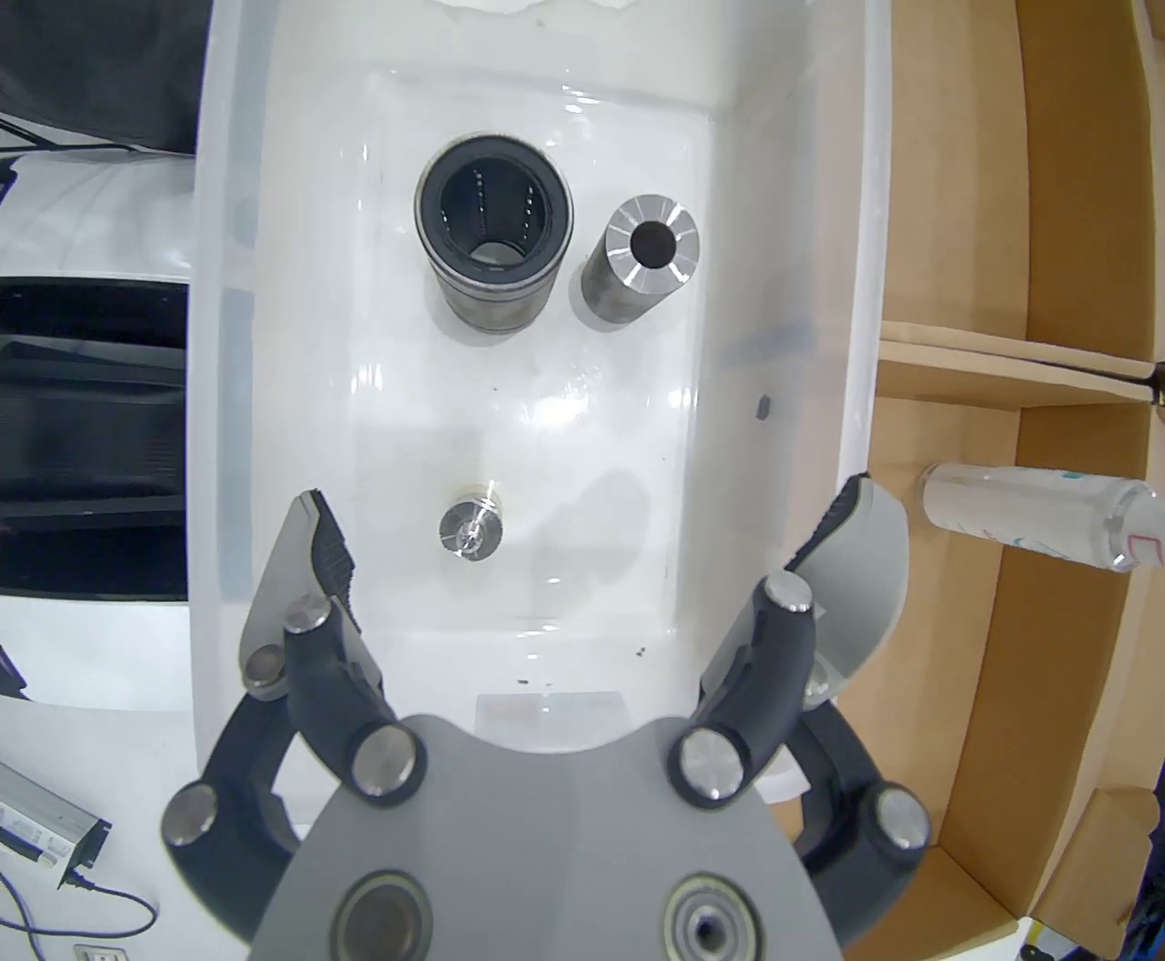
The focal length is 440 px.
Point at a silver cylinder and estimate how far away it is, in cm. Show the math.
Position in the image: (638, 258)
Edges: (610, 321), (675, 201)
Size in the image = sqrt((675 - 610)**2 + (321 - 201)**2) = 136 px
True size ~ 5.7 cm
Depth = focal length * true size / size in the image = 440 * 5.7 / 136 = 18.4 cm
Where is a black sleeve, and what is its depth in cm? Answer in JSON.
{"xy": [491, 247], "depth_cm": 19.6}
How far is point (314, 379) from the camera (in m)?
0.201
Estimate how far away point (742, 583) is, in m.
0.191
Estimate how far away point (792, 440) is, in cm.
16.0
